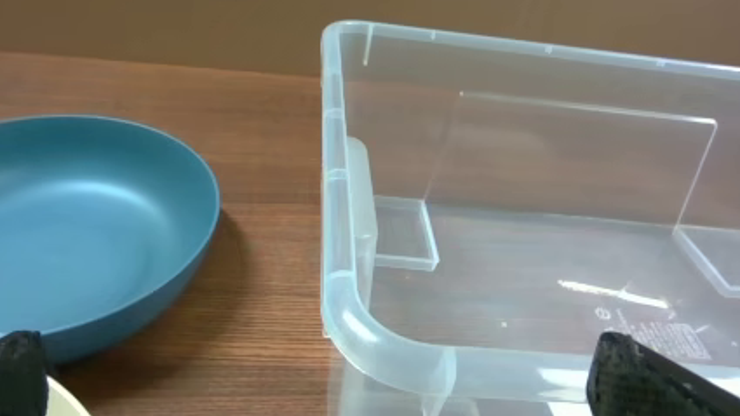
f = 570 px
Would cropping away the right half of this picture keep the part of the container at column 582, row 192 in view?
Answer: no
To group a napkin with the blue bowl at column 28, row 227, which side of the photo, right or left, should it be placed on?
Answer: left
